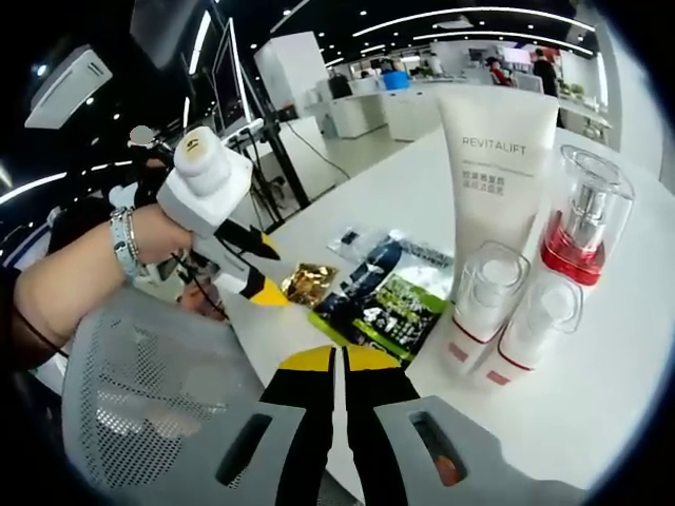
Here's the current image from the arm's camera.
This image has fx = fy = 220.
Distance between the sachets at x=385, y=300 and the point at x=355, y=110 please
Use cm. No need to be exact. 355 cm.
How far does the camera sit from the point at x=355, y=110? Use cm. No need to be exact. 298 cm.
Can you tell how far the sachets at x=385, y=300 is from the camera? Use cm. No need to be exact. 22 cm.
